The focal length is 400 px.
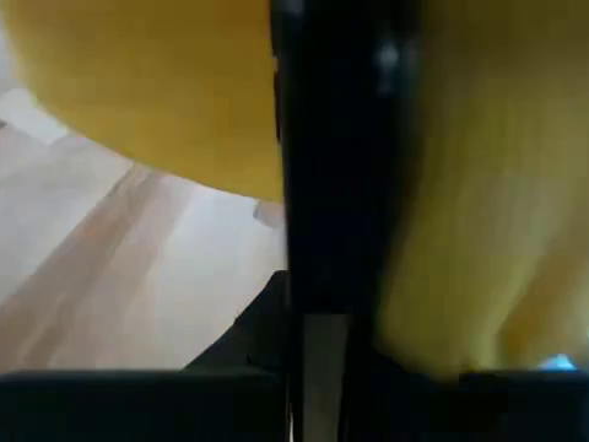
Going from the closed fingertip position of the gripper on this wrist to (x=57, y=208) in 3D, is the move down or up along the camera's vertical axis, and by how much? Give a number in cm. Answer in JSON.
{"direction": "up", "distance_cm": 2.7}

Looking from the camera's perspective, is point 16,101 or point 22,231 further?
point 16,101

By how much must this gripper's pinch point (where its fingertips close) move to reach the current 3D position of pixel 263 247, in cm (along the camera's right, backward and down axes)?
(-2.8, -17.7, -0.1)

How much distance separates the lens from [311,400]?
0.075 metres

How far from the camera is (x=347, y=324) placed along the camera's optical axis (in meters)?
0.068

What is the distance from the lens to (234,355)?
6.3cm

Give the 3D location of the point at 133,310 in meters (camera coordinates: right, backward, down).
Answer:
(-0.081, -0.193, 0.044)

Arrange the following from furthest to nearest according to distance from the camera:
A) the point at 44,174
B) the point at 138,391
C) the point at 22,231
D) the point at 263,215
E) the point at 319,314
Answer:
the point at 263,215 → the point at 44,174 → the point at 22,231 → the point at 319,314 → the point at 138,391

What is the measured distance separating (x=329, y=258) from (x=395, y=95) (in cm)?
2.6

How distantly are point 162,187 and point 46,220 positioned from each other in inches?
3.28

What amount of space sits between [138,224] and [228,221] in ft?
0.228

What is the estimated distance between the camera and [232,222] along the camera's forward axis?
28.7 centimetres

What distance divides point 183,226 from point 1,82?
152 millimetres

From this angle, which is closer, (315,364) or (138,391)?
(138,391)

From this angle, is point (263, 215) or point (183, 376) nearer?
point (183, 376)

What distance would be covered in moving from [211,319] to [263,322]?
15.2cm

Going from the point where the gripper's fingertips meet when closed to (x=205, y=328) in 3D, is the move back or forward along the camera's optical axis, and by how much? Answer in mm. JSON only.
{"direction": "forward", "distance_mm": 101}

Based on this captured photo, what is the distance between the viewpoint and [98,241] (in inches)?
8.24

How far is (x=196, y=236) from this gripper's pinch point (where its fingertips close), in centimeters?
16.2

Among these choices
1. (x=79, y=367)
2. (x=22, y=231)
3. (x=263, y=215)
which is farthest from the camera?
(x=263, y=215)

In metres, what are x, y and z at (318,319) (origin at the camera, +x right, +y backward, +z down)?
(0.004, -0.068, 0.017)

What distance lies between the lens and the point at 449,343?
63mm

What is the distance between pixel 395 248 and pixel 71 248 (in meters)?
0.187

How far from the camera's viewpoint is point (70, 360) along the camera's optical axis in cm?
16.1

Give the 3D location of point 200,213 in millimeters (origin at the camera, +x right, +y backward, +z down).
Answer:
(-66, -274, -5)

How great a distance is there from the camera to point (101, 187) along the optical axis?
0.237 meters

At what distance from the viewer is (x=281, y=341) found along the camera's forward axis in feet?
0.224
